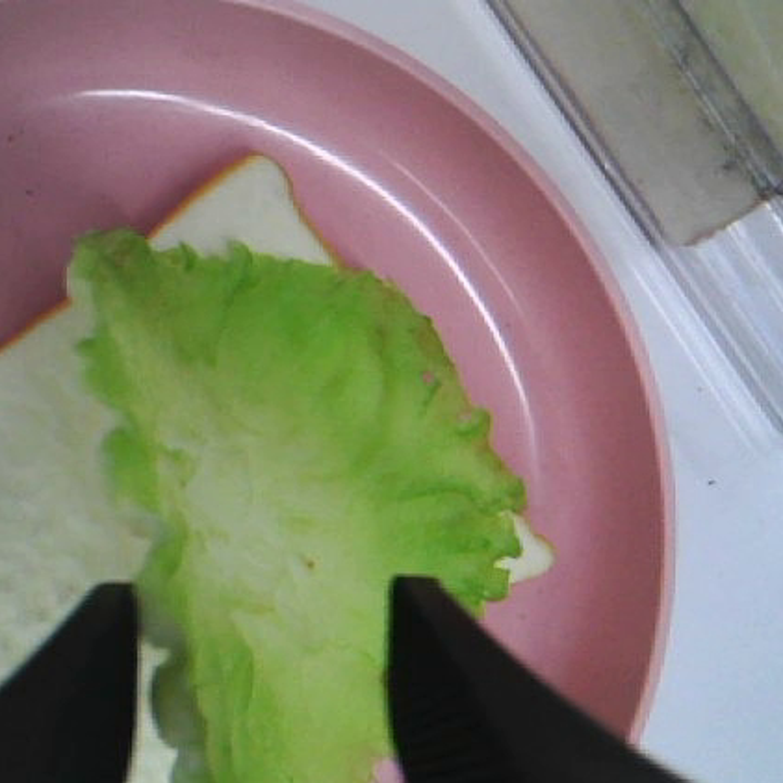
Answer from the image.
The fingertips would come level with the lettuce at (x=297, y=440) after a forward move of 0.07 meters.
